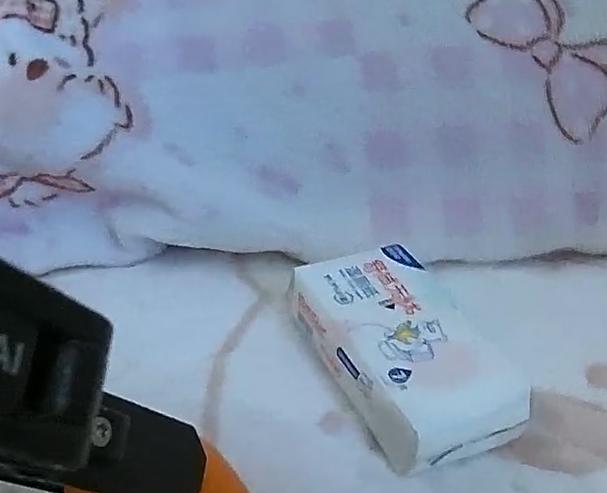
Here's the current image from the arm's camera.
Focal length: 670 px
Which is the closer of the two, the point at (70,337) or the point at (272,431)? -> the point at (70,337)
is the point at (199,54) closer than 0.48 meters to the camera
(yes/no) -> yes
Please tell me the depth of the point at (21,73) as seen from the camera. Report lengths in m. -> 0.236 meters
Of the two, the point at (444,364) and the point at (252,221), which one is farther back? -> the point at (252,221)
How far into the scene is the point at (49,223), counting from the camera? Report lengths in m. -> 0.248 meters
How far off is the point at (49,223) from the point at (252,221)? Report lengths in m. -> 0.078 meters
